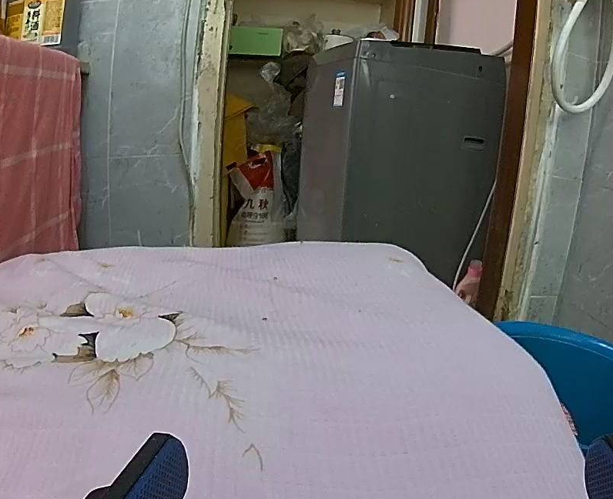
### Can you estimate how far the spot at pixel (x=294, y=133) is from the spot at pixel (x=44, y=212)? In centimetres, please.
about 127.5 cm

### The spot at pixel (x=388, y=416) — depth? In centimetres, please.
about 20.3 cm

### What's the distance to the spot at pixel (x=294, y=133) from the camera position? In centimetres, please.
about 177.8 cm

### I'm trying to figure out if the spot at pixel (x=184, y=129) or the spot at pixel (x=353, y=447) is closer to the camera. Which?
the spot at pixel (x=353, y=447)

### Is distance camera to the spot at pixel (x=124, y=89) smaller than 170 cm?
yep

